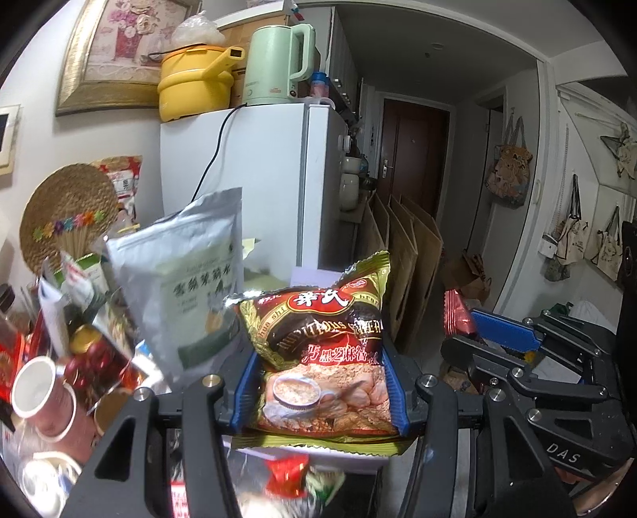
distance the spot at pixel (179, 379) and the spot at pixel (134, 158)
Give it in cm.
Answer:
54.6cm
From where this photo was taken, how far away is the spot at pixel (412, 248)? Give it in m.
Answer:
0.589m
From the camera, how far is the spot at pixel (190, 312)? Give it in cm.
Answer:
27.7cm
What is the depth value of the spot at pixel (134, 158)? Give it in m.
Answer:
0.459m
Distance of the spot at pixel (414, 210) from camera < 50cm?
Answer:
no
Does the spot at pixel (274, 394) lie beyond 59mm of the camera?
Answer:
yes
